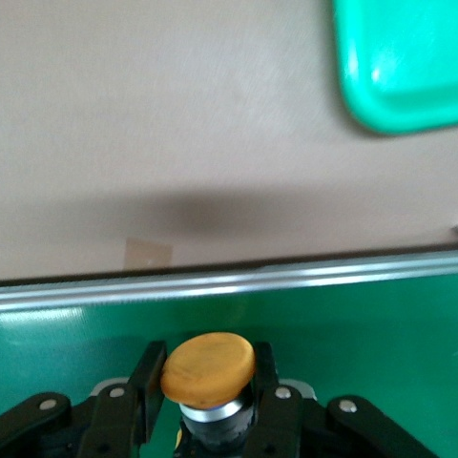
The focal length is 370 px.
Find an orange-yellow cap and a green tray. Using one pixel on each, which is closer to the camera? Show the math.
Orange-yellow cap: at (207, 371), depth: about 13.4 cm
Green tray: at (429, 64), depth: about 20.5 cm
Comparison: 13.4 < 20.5
Closer: orange-yellow cap
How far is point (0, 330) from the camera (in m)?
0.168
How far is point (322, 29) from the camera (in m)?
0.203
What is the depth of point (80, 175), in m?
0.224
